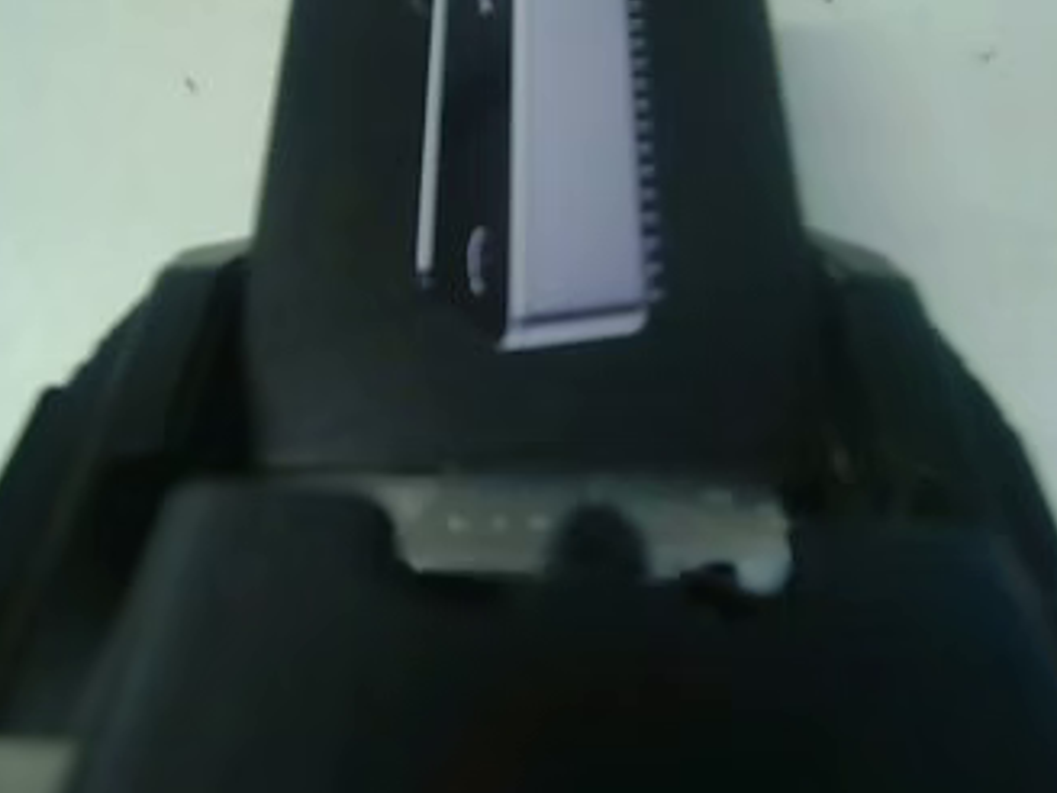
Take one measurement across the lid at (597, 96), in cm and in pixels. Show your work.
Real size ≈ 5.5 cm
Endpoints: (278, 88), (777, 101)
Apparent size = √((777 - 278)² + (101 - 88)²) = 499 px
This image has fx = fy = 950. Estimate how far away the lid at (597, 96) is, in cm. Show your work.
Distance = focal length · real size / apparent size = 950 · 5.5 / 499 = 10.5 cm
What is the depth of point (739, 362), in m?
0.089
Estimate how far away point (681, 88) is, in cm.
10.4
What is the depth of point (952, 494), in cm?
7.4
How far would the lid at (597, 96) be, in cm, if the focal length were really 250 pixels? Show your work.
Distance = focal length · real size / apparent size = 250 · 5.5 / 499 = 2.8 cm
